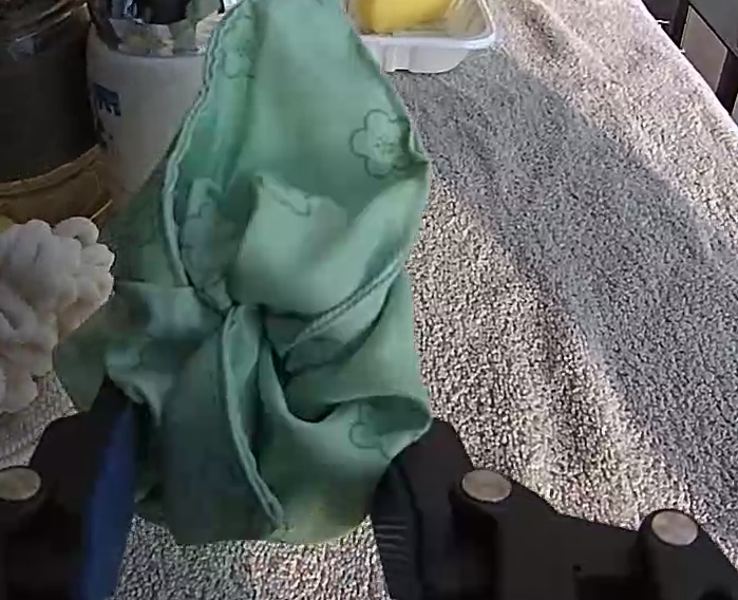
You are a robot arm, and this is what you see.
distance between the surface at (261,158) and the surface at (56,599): 75 millimetres
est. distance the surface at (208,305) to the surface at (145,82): 125 millimetres
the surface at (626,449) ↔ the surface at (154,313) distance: 171 millimetres
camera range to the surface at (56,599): 66 millimetres
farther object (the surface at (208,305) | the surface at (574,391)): The surface at (574,391)
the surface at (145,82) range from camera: 190 millimetres
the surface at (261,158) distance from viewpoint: 106 millimetres
